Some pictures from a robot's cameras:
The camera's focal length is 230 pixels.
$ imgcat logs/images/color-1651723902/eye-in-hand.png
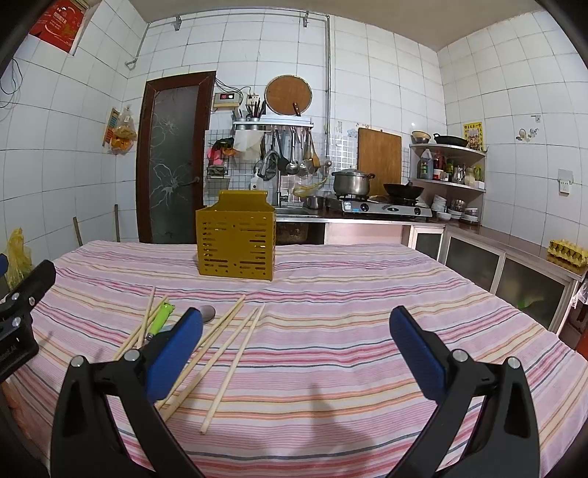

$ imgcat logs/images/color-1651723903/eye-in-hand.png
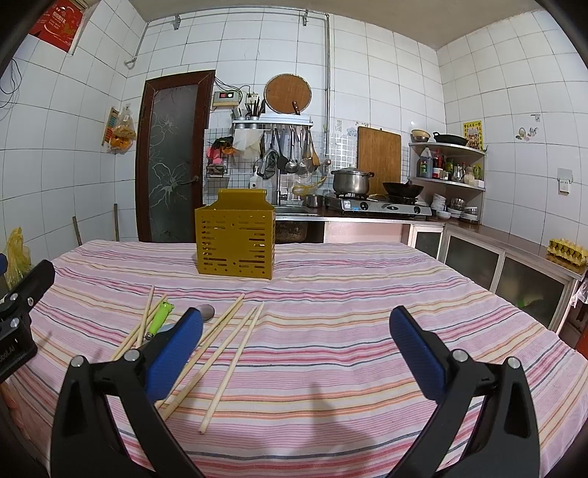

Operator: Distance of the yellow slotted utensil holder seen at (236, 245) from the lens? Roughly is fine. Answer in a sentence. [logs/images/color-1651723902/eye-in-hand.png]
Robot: The distance between the camera and the yellow slotted utensil holder seen at (236, 245) comes out to 16 in.
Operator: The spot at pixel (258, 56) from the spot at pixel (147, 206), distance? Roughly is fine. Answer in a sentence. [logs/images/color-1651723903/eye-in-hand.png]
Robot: A string stretched from the spot at pixel (258, 56) to the spot at pixel (147, 206) would measure 61 in.
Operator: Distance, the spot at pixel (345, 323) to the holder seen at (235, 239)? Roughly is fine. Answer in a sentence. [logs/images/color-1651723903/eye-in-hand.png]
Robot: The distance of the spot at pixel (345, 323) from the holder seen at (235, 239) is about 10 in.
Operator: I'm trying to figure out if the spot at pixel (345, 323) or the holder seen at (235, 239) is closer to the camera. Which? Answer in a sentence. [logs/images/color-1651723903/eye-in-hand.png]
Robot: Of the two, the spot at pixel (345, 323) and the holder seen at (235, 239), the one nearest the camera is the spot at pixel (345, 323).
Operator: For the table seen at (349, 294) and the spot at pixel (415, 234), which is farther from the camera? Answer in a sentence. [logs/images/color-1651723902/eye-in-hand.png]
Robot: Of the table seen at (349, 294) and the spot at pixel (415, 234), the one with the larger depth is the spot at pixel (415, 234).
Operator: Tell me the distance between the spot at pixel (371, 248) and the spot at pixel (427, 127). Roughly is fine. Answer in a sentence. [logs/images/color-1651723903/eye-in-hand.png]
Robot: The Euclidean distance from the spot at pixel (371, 248) to the spot at pixel (427, 127) measures 77 in.
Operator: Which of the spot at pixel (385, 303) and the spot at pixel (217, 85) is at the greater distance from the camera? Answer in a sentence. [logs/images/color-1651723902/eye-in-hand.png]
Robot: Depth comparison of the spot at pixel (385, 303) and the spot at pixel (217, 85): the farther is the spot at pixel (217, 85).
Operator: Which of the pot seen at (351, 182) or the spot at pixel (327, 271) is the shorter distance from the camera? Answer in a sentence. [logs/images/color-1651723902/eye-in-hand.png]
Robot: Of the spot at pixel (327, 271) and the pot seen at (351, 182), the one nearer the lens is the spot at pixel (327, 271).
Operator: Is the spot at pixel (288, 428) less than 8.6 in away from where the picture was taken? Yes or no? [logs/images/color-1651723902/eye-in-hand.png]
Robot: yes
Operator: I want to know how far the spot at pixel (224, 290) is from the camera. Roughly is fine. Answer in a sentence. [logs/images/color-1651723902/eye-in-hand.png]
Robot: The distance between the lens and the spot at pixel (224, 290) is 14 in.
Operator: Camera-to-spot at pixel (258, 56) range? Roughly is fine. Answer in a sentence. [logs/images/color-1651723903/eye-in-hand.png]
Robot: From where the picture was taken, the spot at pixel (258, 56) is about 54 in away.
